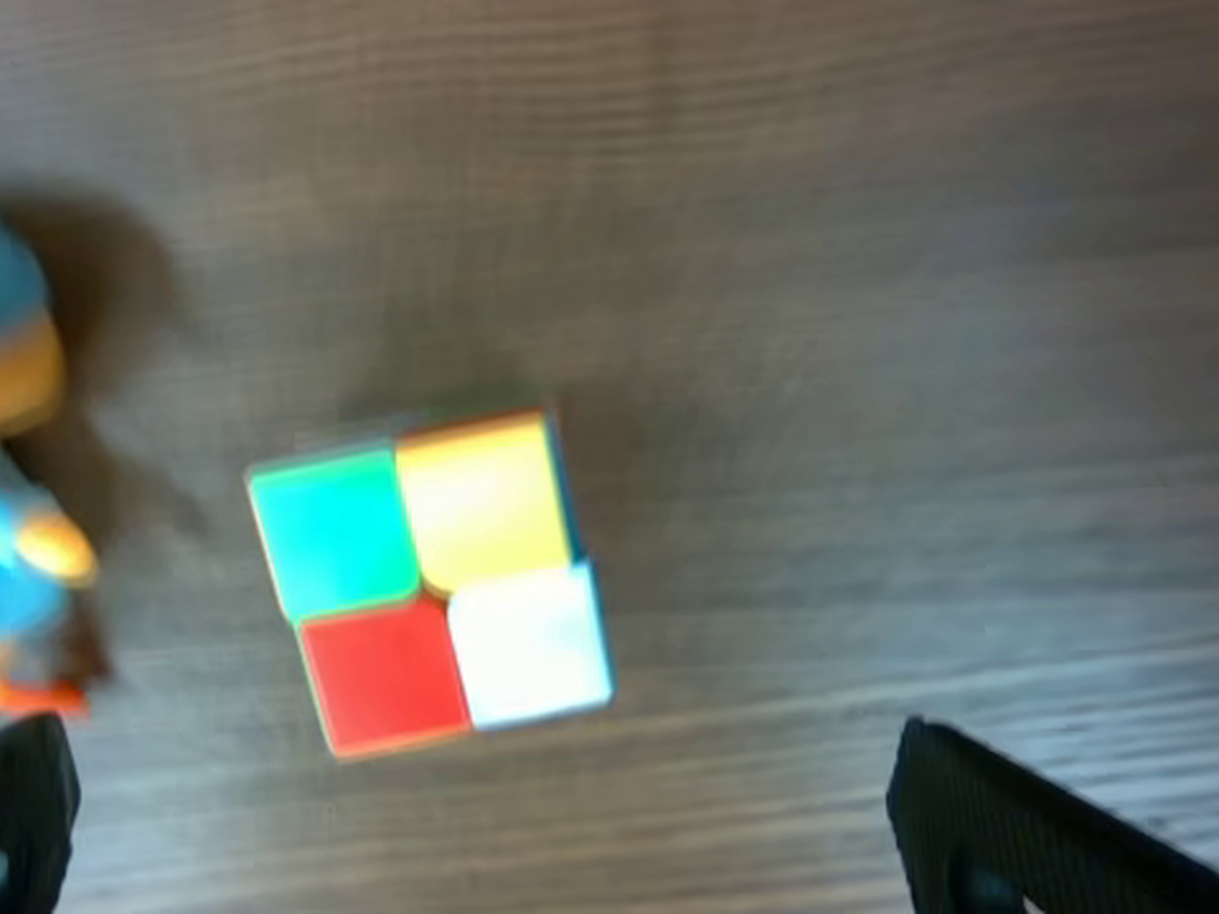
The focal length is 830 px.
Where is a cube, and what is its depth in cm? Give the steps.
Position in the image: (524, 618)
Edge pixels: (459, 660), (601, 632)
Span in the image = √((601 - 459)² + (660 - 632)²) = 145 px
Actual span ≈ 2.4 cm
Depth = focal length × actual span / span in the image = 830 × 2.4 / 145 = 13.7 cm
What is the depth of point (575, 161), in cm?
17.0
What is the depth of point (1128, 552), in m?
0.18
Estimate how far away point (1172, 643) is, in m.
0.19
